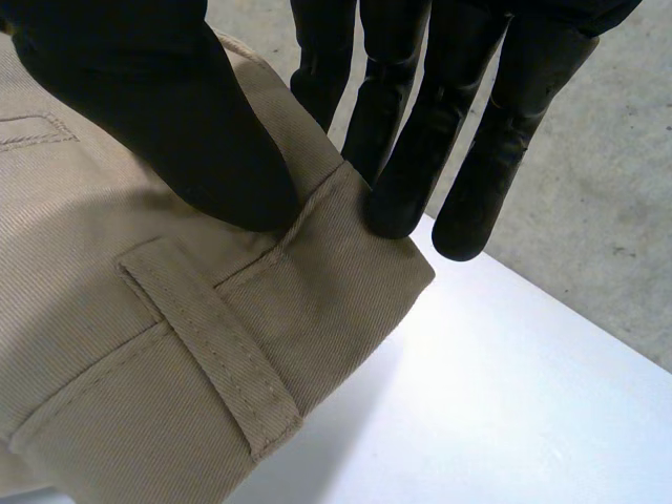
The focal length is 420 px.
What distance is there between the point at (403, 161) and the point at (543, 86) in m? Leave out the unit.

0.039

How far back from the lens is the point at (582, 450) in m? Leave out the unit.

0.323

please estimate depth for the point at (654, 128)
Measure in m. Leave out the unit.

0.520

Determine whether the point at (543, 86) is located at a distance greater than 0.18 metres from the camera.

No.

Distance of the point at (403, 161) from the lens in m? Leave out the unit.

0.119

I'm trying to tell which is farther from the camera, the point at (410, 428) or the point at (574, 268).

point at (574, 268)

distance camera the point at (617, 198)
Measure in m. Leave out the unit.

0.558

